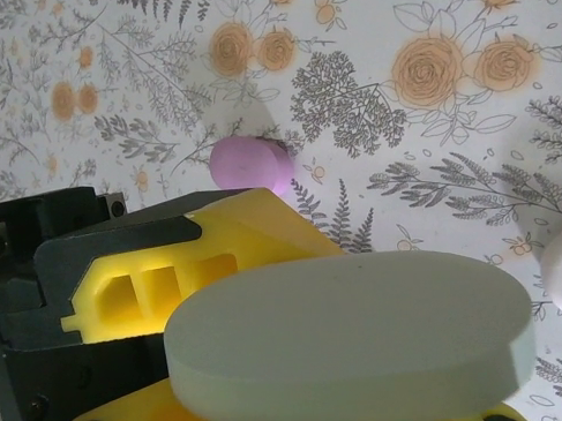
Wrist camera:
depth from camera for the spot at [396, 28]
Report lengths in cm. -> It's roughly 26.4 cm from the lens.
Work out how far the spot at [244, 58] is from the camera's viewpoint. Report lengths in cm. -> Its depth is about 32.6 cm.
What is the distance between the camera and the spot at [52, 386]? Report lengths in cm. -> Roughly 13.4 cm from the viewpoint.
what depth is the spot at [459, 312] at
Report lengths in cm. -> Estimated at 7.1 cm.
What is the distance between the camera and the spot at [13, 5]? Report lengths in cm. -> It's 48.3 cm away.
